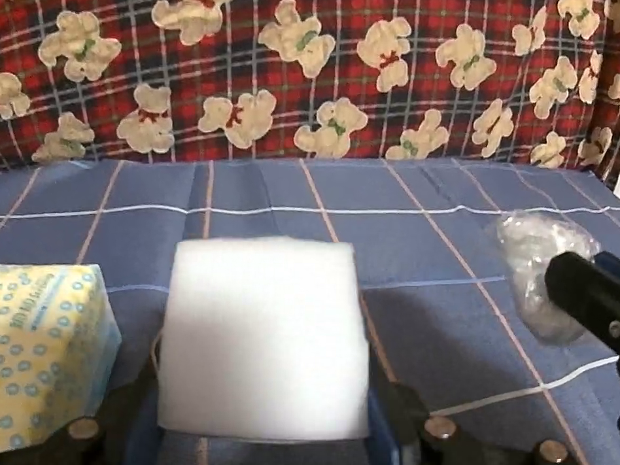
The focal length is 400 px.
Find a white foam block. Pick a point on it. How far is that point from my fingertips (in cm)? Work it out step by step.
Where the fingertips would meet: pixel (261, 353), depth: about 13.1 cm
White foam block: pixel (263, 336), depth: about 10.1 cm
Forward = object depth - fingertip depth = 10.1 - 13.1 = -3.0 cm
Right of the fingertips: about 0.1 cm
Down from the fingertips: about -1.3 cm
Total distance = sqrt(forward^2 + right^2 + down^2) = sqrt((-3.0)^2 + 0.1^2 + (-1.3)^2) = 3.3 cm
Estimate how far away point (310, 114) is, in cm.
38.2
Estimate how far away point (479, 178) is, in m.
0.378
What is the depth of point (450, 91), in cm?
37.4
